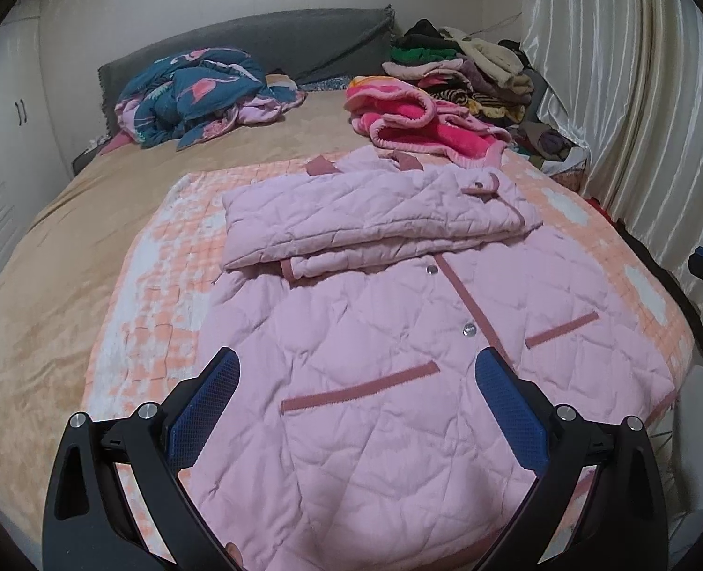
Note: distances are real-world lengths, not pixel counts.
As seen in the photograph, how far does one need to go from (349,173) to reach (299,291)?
0.714 feet

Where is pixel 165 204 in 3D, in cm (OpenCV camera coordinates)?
(-42.2, -17.8, 53.4)

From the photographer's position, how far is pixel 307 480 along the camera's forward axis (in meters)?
0.185

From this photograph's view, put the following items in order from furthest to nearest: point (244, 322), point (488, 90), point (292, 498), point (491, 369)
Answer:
1. point (488, 90)
2. point (244, 322)
3. point (292, 498)
4. point (491, 369)

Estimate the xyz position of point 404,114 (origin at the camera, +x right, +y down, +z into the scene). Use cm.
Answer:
(15.0, -48.6, 70.8)

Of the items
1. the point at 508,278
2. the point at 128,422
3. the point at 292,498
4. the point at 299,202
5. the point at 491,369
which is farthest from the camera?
the point at 299,202

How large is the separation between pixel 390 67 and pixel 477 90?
60.3 centimetres

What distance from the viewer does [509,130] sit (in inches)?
54.17

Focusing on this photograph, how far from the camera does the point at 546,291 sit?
12.04 inches

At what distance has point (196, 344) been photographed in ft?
0.973

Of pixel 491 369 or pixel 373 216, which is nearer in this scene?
pixel 491 369

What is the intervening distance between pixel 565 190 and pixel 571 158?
0.947 metres

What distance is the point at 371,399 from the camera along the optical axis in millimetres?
229

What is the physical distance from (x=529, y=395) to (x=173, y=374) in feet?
1.072

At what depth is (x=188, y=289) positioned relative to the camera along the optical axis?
1.178 feet

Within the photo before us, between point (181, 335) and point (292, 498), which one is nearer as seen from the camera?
point (292, 498)

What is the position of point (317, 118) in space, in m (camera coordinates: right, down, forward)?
(-0.133, -0.635, 0.965)

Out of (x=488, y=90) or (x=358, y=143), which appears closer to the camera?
(x=358, y=143)

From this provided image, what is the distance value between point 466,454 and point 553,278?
0.264m

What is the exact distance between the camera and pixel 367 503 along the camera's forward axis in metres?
0.171

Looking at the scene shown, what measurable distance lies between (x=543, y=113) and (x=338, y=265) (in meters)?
1.895

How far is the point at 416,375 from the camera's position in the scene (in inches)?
9.55

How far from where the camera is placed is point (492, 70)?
1.183m
